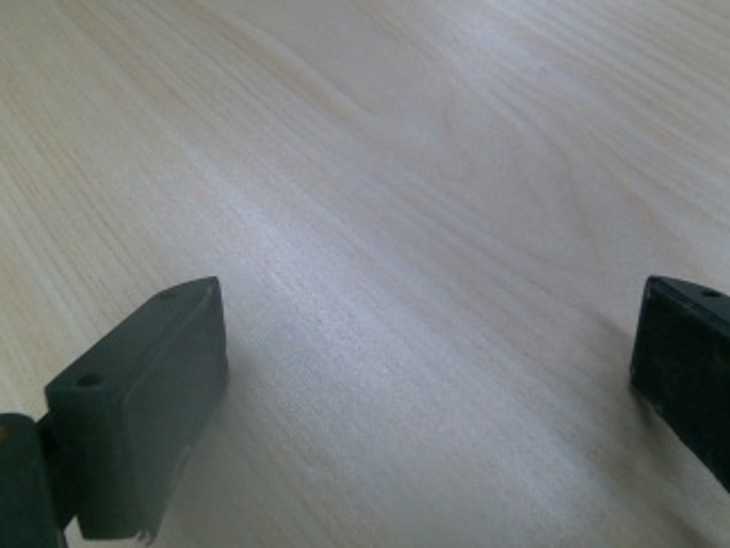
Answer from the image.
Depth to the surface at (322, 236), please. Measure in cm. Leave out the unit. 11.8
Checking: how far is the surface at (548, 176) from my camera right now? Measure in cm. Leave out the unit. 12.3
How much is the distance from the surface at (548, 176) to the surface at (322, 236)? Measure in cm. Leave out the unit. 5.9
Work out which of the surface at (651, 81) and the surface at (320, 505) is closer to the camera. surface at (320, 505)
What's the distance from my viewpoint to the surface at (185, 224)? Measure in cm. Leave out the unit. 12.2
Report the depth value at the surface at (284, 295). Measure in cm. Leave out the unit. 11.1
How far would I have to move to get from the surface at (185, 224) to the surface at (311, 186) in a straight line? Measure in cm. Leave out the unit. 3.2
